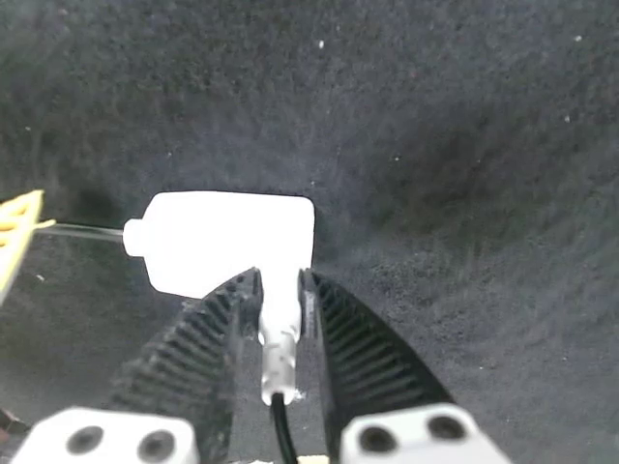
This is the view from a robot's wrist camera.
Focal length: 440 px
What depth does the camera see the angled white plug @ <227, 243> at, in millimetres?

approx. 129mm

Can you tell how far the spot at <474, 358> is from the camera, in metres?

approx. 0.173m

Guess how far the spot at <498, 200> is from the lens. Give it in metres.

approx. 0.126m

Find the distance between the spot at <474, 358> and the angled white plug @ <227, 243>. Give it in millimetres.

approx. 110mm

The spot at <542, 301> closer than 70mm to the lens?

no

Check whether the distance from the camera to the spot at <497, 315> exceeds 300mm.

no

